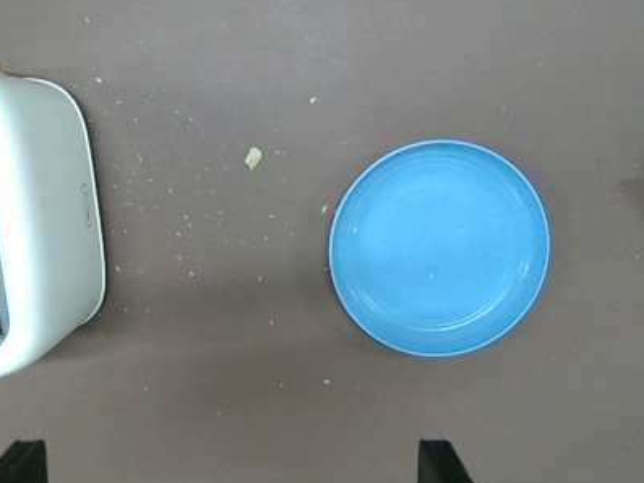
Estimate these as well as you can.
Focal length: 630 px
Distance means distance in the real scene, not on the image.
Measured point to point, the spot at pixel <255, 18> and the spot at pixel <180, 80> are 87 millimeters apart.
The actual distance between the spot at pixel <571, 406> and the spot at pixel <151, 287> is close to 421 millimeters.
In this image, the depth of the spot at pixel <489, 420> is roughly 630 millimeters.
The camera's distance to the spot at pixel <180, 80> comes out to 558 millimeters.
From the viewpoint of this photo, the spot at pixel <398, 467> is 634 millimeters away.
